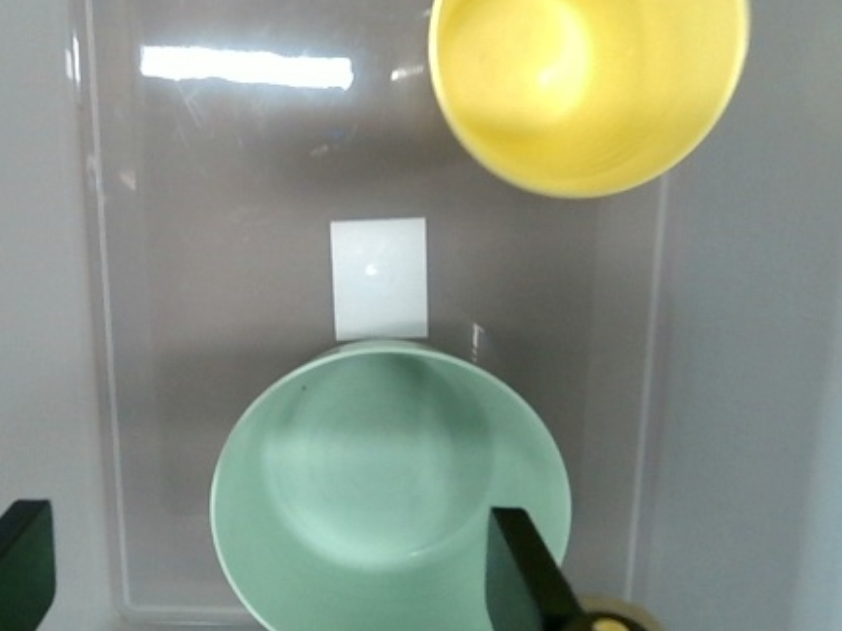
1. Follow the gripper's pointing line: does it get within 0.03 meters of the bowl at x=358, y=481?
No
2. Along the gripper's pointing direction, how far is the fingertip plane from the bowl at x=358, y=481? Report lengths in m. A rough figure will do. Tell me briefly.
Still 0.13 meters.
